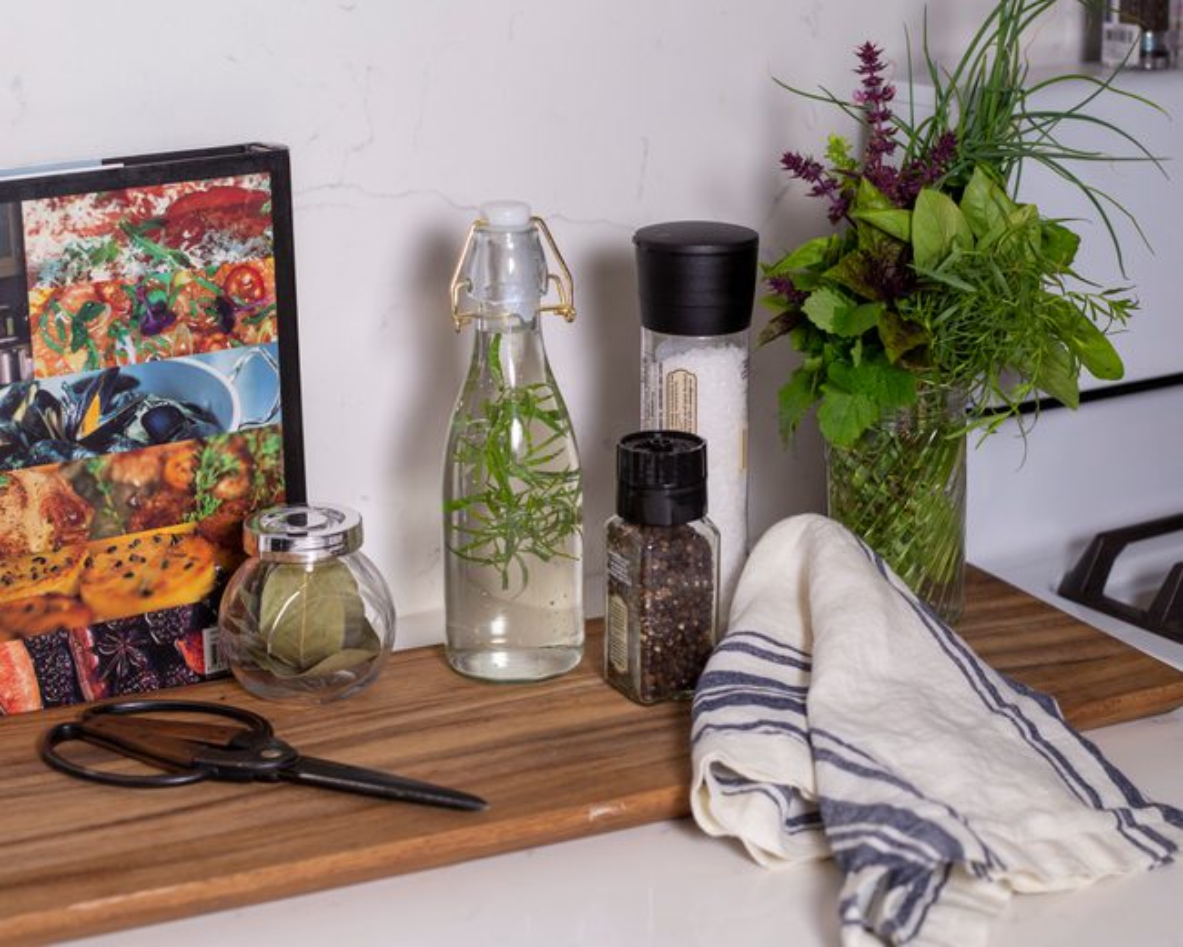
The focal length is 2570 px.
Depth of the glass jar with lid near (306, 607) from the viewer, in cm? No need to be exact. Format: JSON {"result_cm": 130}
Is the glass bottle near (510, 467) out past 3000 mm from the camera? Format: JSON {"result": false}
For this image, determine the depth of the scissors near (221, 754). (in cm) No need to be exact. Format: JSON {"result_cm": 123}
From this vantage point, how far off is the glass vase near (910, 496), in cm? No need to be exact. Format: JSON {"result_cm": 139}
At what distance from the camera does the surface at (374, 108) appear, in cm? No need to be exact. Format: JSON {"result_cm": 136}
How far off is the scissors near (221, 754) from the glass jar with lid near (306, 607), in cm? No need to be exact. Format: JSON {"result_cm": 10}
